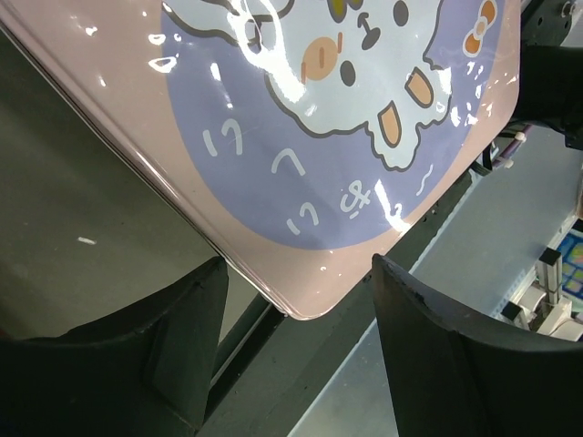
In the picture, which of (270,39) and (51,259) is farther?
(51,259)

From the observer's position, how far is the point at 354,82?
0.454 ft

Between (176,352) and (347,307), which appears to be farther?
(347,307)

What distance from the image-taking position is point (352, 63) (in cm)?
13.4

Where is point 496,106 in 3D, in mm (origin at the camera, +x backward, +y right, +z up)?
(-201, 115, 65)

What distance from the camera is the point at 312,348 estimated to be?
314 millimetres

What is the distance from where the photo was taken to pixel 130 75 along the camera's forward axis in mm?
97

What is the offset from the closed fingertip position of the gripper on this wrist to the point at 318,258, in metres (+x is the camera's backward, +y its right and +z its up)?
(-0.014, 0.009, 0.001)

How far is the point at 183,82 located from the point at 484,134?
0.573 ft

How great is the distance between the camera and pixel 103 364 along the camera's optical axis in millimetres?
57

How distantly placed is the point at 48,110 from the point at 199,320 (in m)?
0.102

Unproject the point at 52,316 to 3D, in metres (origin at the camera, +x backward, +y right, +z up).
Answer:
(-0.168, -0.117, -0.047)

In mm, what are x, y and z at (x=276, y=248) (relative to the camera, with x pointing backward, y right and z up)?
(-147, -8, -12)

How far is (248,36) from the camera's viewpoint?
10.8 cm

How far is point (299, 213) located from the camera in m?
0.147

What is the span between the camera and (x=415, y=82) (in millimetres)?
157

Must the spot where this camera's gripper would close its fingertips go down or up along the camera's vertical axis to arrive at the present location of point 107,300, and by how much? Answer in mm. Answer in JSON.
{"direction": "down", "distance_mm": 23}

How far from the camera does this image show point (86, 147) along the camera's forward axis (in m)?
0.148

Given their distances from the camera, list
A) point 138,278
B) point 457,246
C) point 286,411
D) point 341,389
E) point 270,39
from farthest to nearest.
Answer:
point 457,246 > point 341,389 > point 286,411 > point 138,278 > point 270,39

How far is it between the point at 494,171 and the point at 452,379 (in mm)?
388

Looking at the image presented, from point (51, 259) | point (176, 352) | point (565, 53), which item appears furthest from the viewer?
point (565, 53)

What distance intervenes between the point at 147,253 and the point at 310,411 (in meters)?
0.264

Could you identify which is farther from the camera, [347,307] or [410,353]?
[347,307]

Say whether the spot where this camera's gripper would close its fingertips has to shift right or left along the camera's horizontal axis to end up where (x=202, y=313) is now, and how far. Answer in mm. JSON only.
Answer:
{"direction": "left", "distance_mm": 31}

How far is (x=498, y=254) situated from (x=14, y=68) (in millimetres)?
572

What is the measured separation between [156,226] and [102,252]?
2.8 centimetres

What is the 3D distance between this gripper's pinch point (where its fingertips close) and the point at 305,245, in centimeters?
1.1
